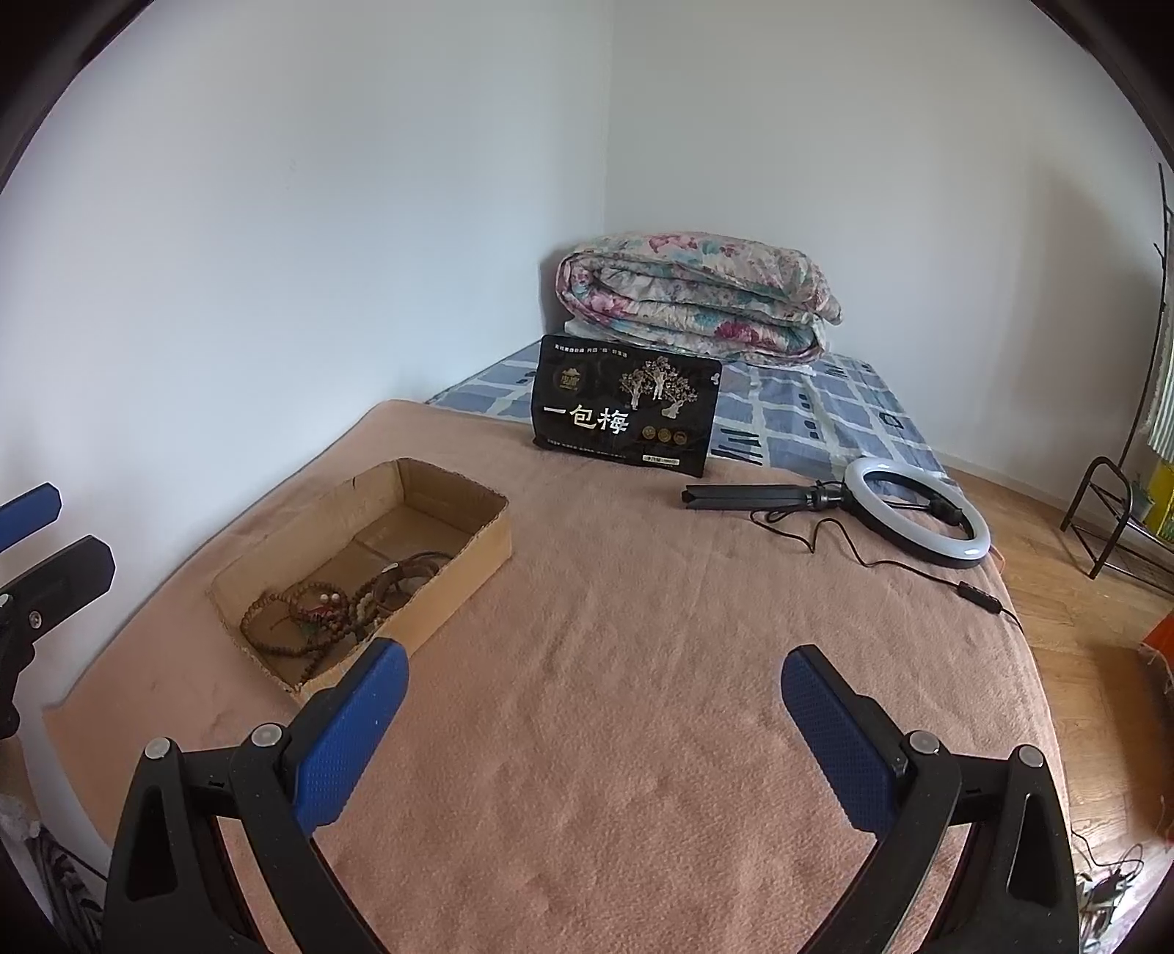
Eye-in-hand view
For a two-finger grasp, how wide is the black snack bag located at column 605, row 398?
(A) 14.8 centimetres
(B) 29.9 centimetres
A
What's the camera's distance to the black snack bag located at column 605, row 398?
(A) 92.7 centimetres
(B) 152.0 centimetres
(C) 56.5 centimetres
C
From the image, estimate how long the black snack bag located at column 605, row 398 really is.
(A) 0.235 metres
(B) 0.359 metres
A
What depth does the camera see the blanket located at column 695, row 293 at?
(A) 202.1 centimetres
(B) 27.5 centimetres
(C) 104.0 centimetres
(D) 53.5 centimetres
C
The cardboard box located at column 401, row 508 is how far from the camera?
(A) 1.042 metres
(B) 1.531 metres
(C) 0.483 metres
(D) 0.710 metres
C
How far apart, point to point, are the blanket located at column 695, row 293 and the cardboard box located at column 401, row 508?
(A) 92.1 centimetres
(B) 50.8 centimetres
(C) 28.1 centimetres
A
